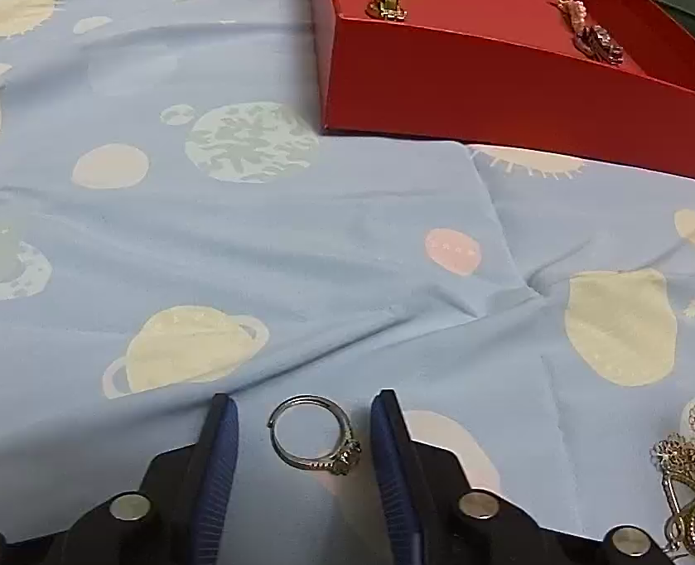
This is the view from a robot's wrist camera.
The camera sees the spot at pixel 340,100 at a depth of 18.2 cm.
In this image, the depth of the spot at pixel 179,541 is roughly 7.0 cm.
Of the pair the spot at pixel 94,351 and the spot at pixel 413,320, the one farther out is the spot at pixel 413,320.
